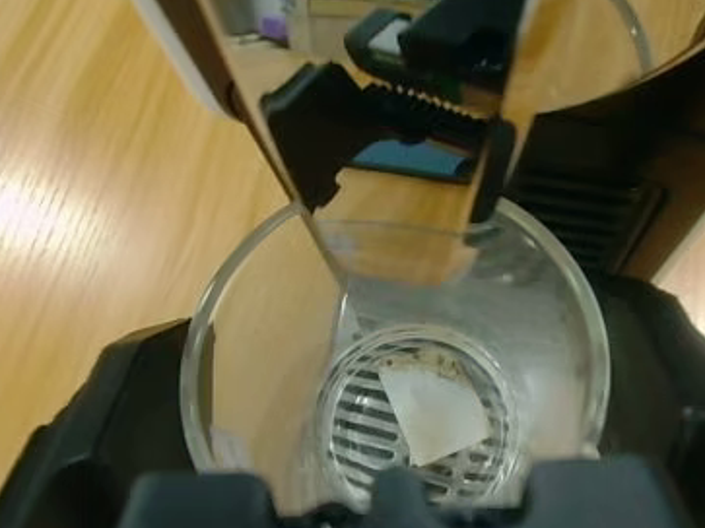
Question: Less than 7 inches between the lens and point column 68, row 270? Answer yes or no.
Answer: no

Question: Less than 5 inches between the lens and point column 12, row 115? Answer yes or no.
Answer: no

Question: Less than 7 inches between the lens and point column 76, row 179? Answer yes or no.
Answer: no

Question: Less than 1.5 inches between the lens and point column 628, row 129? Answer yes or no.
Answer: no

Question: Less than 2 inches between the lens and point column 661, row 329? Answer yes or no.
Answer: no

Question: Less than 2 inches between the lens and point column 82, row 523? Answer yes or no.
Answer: no

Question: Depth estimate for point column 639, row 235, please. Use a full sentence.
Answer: Along the camera's viewing axis, point column 639, row 235 is 4.3 inches out.

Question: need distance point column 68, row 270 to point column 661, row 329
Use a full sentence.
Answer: Point column 68, row 270 and point column 661, row 329 sit about 9.1 inches from each other.

